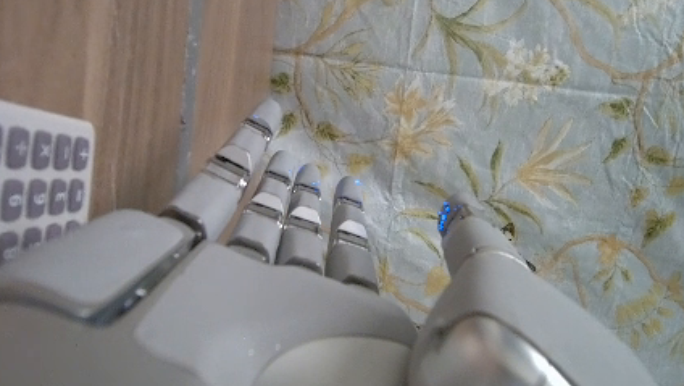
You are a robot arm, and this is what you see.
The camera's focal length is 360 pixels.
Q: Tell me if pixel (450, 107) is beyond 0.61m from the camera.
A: no
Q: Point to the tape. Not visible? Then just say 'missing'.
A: missing
